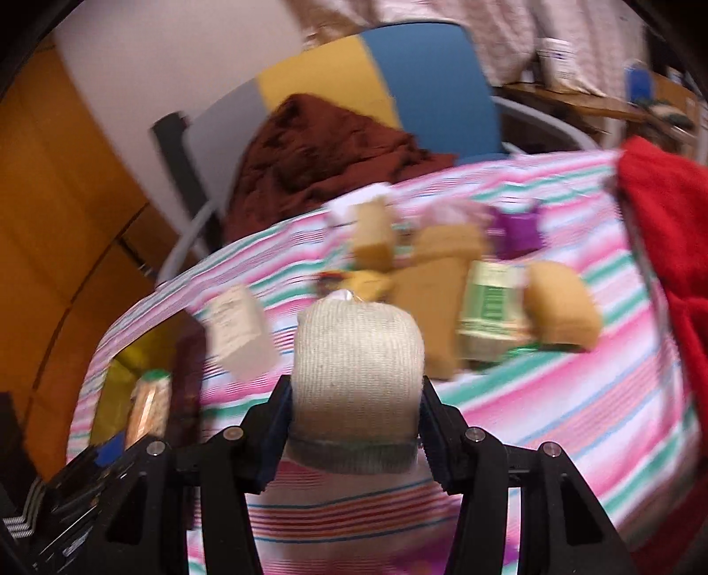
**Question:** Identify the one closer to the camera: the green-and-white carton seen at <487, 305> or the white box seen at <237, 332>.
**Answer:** Pretty sure it's the green-and-white carton.

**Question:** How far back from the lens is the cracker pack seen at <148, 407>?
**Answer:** It's about 15.2 centimeters away.

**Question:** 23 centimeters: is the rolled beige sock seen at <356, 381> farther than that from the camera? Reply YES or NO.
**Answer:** NO

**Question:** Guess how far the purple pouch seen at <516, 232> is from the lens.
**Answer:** 22.7 centimeters, roughly.

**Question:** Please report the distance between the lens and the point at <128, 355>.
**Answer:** I'd say 36.3 centimeters.

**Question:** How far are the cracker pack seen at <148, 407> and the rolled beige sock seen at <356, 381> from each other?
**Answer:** Somewhere around 16.9 centimeters.

